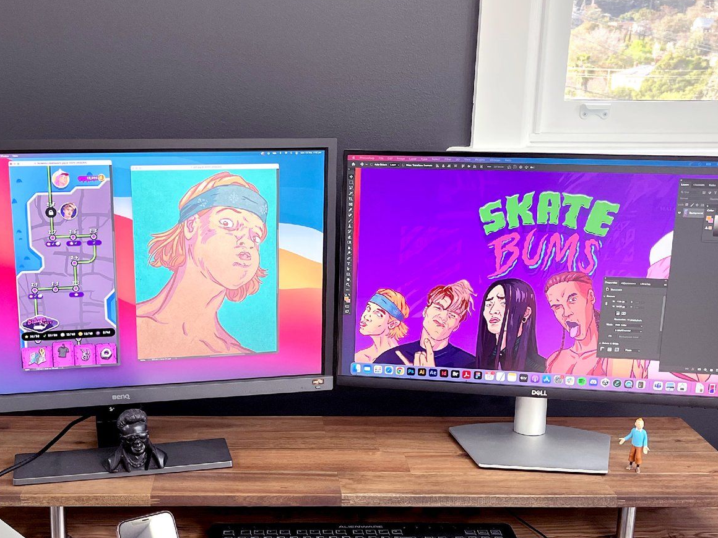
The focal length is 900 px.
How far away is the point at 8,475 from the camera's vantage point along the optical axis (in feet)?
4.15

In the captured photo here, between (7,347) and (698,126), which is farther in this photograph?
(698,126)

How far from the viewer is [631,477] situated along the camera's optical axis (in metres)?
1.33

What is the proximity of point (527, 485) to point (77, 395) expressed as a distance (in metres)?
0.67

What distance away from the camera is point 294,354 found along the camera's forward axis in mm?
1390

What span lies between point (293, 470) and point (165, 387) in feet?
0.75

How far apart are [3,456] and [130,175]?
0.47 metres

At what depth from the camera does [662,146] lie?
1.65m

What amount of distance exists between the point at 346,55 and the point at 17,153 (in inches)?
22.8

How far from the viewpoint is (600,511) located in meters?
1.43

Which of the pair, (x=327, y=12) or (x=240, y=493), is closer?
(x=240, y=493)

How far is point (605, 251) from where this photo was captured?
132cm

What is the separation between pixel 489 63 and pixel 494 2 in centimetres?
10

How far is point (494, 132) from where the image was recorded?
1.57 m

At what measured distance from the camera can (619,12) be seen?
1.63 m

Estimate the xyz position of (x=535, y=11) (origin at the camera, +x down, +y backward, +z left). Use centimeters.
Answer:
(-43, -154, -29)

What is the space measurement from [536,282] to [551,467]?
274 mm

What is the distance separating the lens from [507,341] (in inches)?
53.7

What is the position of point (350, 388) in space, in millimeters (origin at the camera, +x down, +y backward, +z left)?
(197, -1481, 14)

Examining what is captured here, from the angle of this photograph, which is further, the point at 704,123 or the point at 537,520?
the point at 704,123

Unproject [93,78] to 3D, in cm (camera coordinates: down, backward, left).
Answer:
(-32, -149, 44)
